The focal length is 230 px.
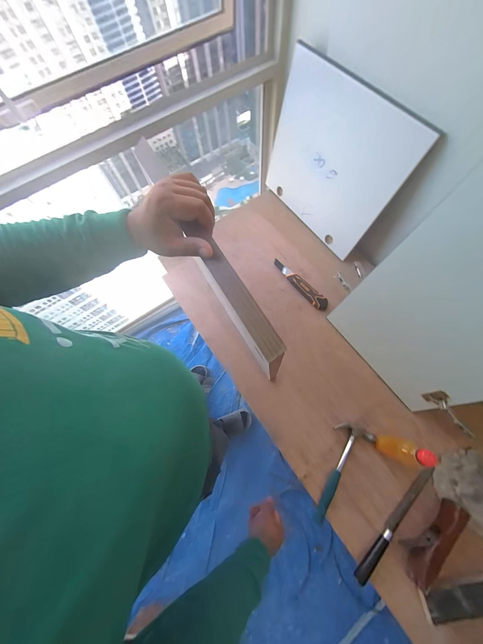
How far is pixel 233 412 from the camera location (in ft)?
3.918

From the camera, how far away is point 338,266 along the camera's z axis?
2.625 ft

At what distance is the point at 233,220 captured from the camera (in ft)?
2.817

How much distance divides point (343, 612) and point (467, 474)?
2.910 feet

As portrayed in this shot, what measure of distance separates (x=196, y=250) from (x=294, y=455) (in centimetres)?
58.3

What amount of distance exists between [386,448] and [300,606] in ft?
3.259

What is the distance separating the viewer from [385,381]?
65.9 cm

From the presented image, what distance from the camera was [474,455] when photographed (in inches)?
22.90

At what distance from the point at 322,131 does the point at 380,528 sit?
102.9 cm

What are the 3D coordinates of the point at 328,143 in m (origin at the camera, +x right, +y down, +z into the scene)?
(0.247, -0.505, 0.647)

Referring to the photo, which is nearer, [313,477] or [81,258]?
[81,258]

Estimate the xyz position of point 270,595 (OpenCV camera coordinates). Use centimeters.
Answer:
(11.7, 111.7, 93.3)

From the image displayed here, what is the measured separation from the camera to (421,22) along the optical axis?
2.110 feet

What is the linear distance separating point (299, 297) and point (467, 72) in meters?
0.914

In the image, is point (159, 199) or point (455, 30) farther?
point (455, 30)

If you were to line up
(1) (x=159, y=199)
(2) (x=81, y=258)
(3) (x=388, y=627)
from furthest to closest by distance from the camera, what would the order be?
(3) (x=388, y=627) → (2) (x=81, y=258) → (1) (x=159, y=199)

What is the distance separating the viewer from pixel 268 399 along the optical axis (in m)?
0.666

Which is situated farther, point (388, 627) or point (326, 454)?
point (388, 627)

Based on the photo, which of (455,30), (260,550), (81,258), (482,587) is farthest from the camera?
(455,30)

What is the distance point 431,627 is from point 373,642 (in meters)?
0.759

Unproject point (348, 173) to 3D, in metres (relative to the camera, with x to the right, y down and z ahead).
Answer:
(0.309, -0.428, 0.660)

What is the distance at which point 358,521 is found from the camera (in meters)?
0.551

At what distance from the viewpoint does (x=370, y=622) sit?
92.4 centimetres
